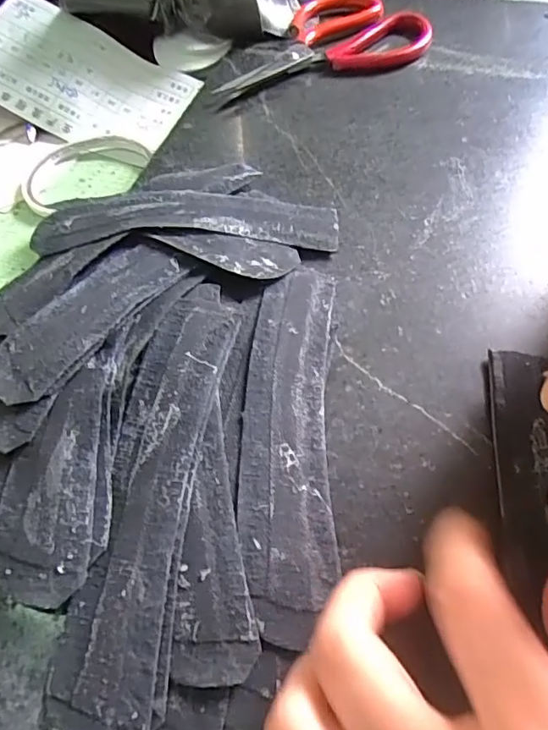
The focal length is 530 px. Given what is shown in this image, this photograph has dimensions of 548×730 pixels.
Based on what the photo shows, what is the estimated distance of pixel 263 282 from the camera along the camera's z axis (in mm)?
256

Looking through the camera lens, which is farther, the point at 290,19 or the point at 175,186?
the point at 290,19

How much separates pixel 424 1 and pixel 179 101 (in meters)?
0.245

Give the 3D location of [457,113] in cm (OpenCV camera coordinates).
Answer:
(12.4, -17.0, 35.1)

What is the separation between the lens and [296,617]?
0.180 metres

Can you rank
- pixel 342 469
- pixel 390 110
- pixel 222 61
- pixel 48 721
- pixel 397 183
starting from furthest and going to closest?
pixel 222 61, pixel 390 110, pixel 397 183, pixel 342 469, pixel 48 721

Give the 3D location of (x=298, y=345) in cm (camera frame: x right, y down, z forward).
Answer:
(1.1, -0.9, 23.9)

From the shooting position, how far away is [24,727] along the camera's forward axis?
0.170 m

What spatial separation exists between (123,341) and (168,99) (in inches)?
9.98

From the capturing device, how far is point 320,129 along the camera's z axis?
1.131 feet

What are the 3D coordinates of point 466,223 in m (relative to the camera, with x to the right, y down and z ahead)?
(0.106, -0.078, 0.288)

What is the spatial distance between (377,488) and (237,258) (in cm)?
12.9

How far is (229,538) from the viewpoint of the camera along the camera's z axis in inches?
7.57

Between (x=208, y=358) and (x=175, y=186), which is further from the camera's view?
(x=175, y=186)

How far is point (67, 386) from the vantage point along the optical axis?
8.76 inches

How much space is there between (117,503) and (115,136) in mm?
289

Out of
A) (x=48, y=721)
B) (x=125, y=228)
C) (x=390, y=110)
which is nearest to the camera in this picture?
(x=48, y=721)

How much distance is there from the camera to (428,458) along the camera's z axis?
0.215 meters

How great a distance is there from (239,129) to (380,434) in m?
0.234

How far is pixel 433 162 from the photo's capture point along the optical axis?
12.64 inches

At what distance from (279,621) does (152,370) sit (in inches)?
4.29

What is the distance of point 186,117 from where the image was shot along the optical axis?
361mm

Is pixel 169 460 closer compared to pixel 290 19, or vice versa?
pixel 169 460
